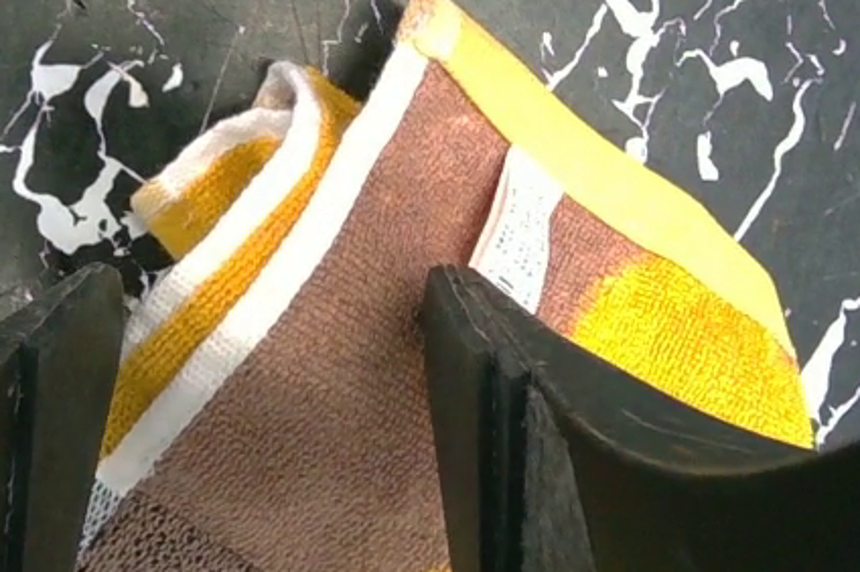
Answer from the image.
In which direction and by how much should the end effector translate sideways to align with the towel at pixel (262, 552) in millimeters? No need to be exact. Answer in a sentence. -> The TCP must translate sideways to align with the towel, by 2 mm left.
